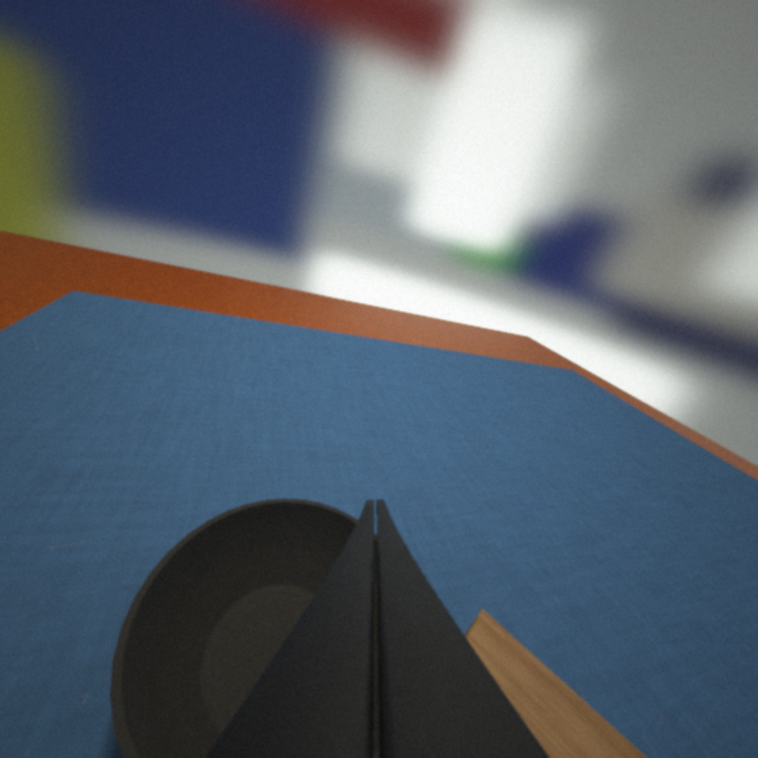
To be level with the bowl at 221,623, the gripper must still advance 1.7 inches.
The gripper-frame move from the fingertips to the surface at 57,414 is 10.1 inches left, 0.7 inches up and 5.7 inches forward.
The axial distance from the jaws to the surface at 454,588 is 3.9 inches.
In gripper coordinates, the offset from the fingertips to the surface at 100,531 is 6.5 inches left, 1.6 inches down and 2.8 inches forward.
Measured left/right from the fingertips, the bowl sits 3.1 inches left.
You point straight at the surface at 454,588 after moving 2.1 inches right and 3.7 inches down.
